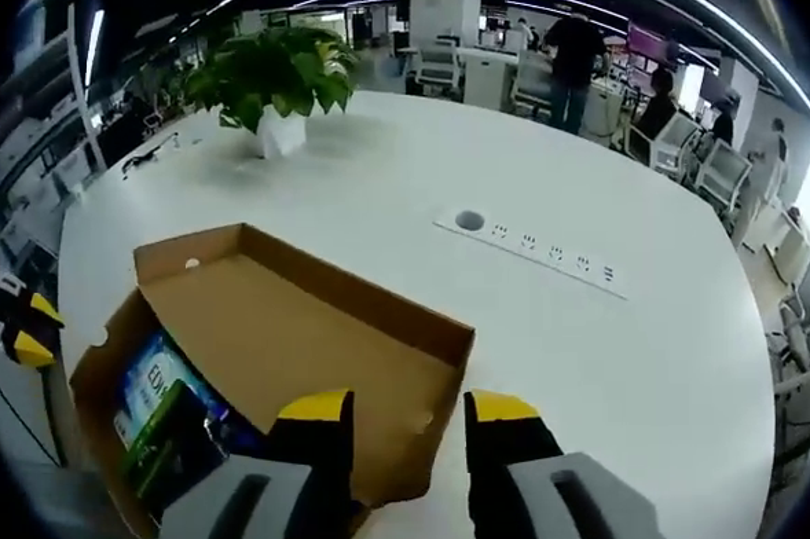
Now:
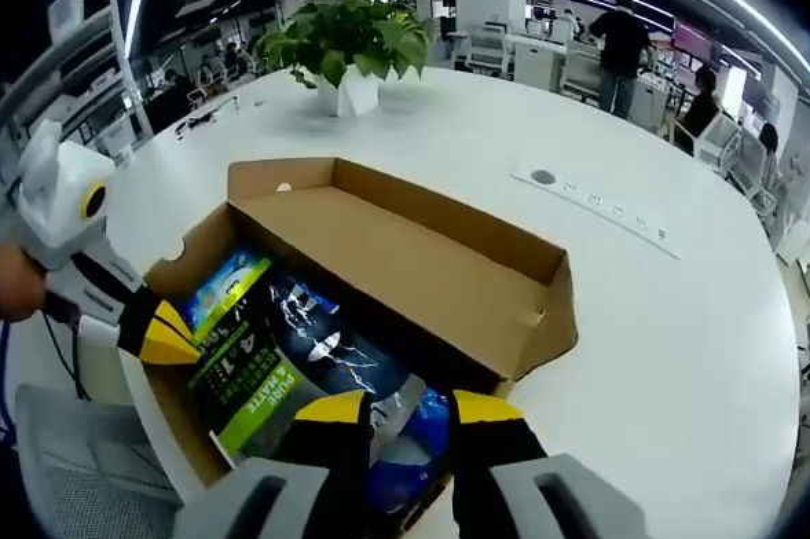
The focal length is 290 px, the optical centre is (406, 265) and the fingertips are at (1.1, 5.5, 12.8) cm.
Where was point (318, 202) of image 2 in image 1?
[226, 277]
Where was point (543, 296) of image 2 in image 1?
[446, 384]
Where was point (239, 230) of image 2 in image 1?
[153, 313]
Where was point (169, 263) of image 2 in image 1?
[97, 349]
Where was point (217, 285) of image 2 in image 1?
[143, 366]
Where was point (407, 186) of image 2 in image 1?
[309, 260]
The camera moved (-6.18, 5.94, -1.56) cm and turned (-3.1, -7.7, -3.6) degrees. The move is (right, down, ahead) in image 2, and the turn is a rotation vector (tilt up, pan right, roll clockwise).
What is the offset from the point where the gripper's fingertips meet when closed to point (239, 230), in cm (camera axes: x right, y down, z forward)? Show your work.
Same point in image 1: (153, 313)
Lens distortion: too large to triangulate
Depth by eye ~ 26.8 cm
Right of the camera ~ -17.5 cm
Down from the camera ~ -3.8 cm
From the fingertips = (right, down, depth) - fingertips = (-17.5, -3.8, 26.8) - (1.1, 5.5, 12.8) = (-18.6, -9.3, 14.0) cm
Would closing now pinch that exact spot? no
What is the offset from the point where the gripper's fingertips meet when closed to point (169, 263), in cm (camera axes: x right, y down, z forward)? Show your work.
Same point in image 1: (97, 349)
Lens distortion: too large to triangulate
Depth by eye ~ 21.2 cm
Right of the camera ~ -23.0 cm
Down from the camera ~ -0.3 cm
From the fingertips = (right, down, depth) - fingertips = (-23.0, -0.3, 21.2) - (1.1, 5.5, 12.8) = (-24.1, -5.8, 8.4) cm
Would closing now pinch that exact spot? no
